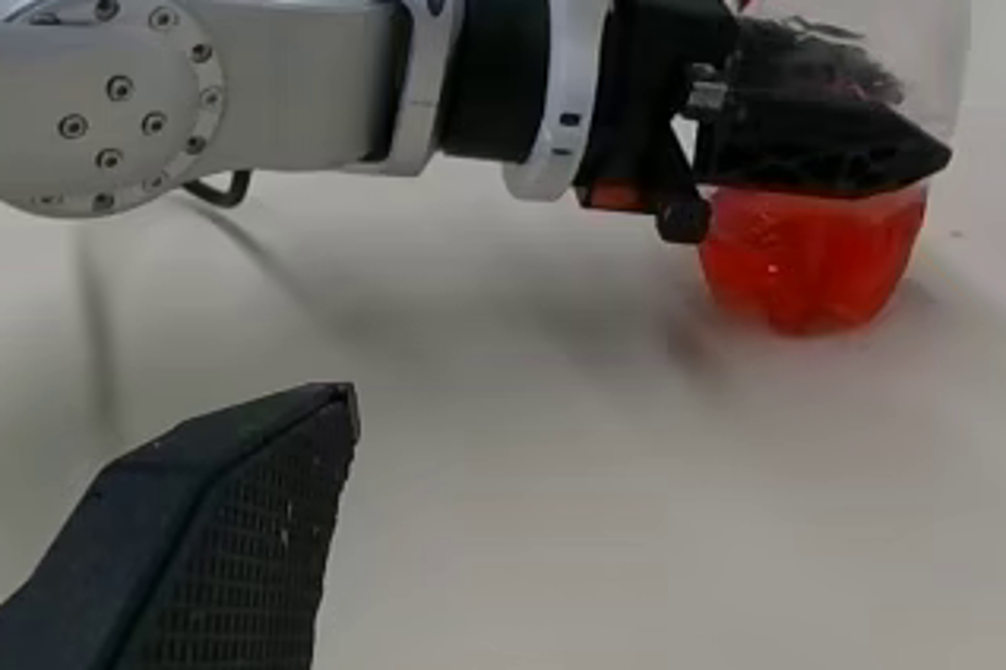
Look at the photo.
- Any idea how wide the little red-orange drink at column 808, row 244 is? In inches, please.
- roughly 2.4 in
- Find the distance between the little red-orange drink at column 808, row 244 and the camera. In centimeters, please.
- roughly 35.3 cm
